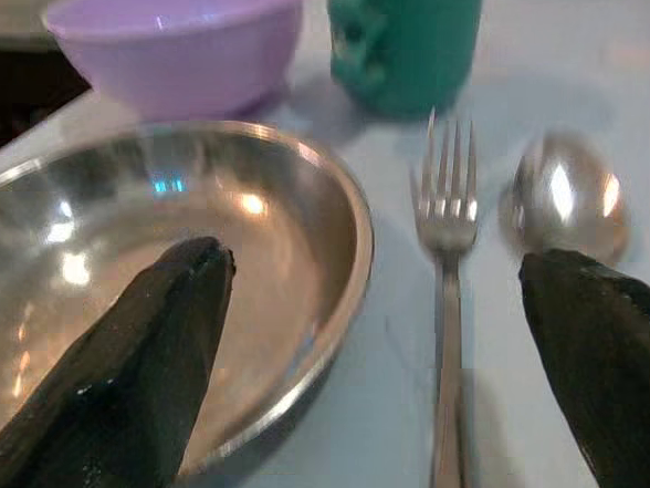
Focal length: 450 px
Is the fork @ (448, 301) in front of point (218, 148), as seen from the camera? Yes
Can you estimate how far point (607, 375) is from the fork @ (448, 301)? 3.3in
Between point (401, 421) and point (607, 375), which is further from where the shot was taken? Point (401, 421)
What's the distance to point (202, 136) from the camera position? 7.6in
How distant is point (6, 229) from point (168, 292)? 5.6in
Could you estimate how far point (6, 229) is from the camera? 6.9in
